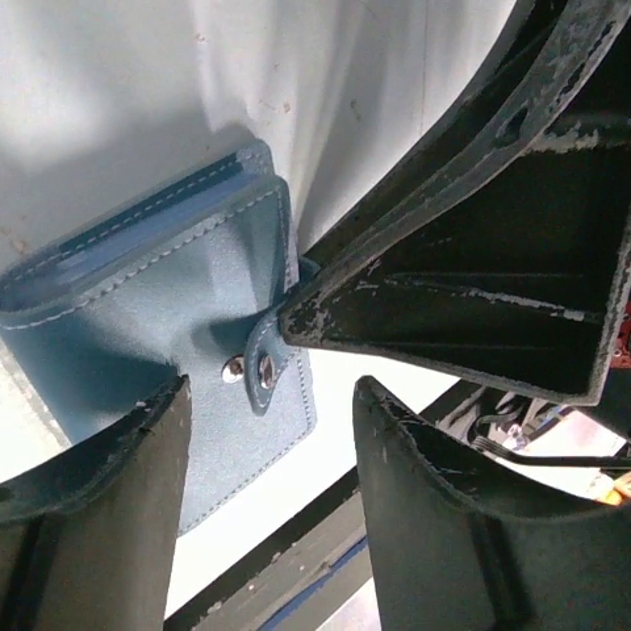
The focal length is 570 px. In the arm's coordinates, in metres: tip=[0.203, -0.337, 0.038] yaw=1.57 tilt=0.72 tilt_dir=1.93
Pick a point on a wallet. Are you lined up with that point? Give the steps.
Wallet: pixel (137, 305)
Spot straight below the gripper: (234, 358)
Offset right in the image ≈ -0.026 m
Offset up in the image ≈ 0.030 m
Image right, in the arm's axes = (cos(yaw), sin(yaw)) = (cos(1.57), sin(1.57)) = (0.001, 1.000)
Image up, in the arm's axes = (-sin(yaw), cos(yaw)) = (-1.000, 0.001)
Move = offset right × image right + offset up × image up = -0.026 × (0.001, 1.000) + 0.030 × (-1.000, 0.001) = (-0.030, -0.026) m
Target = tip + move = (0.203, -0.337) + (-0.030, -0.026) = (0.173, -0.363) m
Length of the move = √((-0.030)² + (-0.026)²) = 0.040 m
Lined up (within 0.02 m)? 0.040 ≥ 0.02, so no
